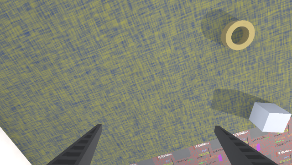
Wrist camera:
The off-center distance of the block seen at [269, 117] from the gripper centerline is 23.8 centimetres right.
In the left-right direction, the roll of tape seen at [245, 37] is displaced from the claw by 17.6 centimetres right.
Looking down the gripper's axis, the fingertips are behind the block seen at [269, 117] by 17.3 centimetres.
From the hand camera's perspective, the roll of tape seen at [245, 37] is offset from the gripper centerline by 5.3 centimetres up.
